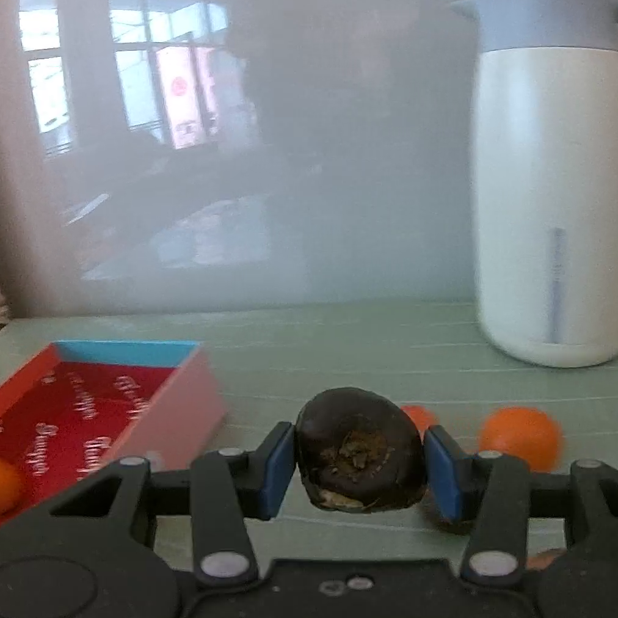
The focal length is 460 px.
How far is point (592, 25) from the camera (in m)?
0.20
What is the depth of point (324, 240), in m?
0.44
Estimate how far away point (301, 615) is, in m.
0.05
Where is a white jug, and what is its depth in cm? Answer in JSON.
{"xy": [559, 125], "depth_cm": 22.4}
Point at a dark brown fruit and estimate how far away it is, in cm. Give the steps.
Location: (359, 450)
Endpoints: (296, 455), (421, 443)
Span in pixels = √((421 - 296)² + (455 - 443)²) = 126 px
Physical span ≈ 3.3 cm
Distance from the camera = focal length · physical span / span in pixels = 460 · 3.3 / 126 = 12.0 cm
